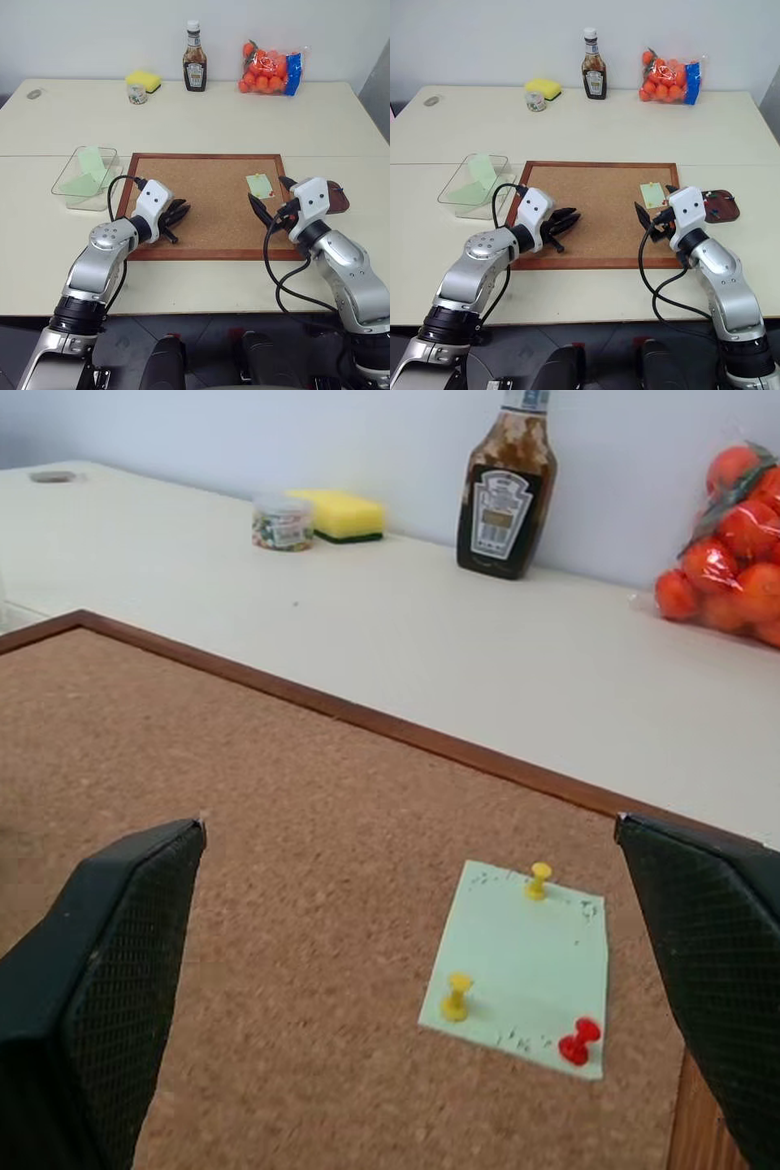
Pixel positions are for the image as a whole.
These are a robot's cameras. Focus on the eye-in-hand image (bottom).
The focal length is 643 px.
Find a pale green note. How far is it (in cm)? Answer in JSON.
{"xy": [519, 959], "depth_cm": 20.0}
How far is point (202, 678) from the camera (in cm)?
35.0
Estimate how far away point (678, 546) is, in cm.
60.2
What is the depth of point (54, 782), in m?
0.26
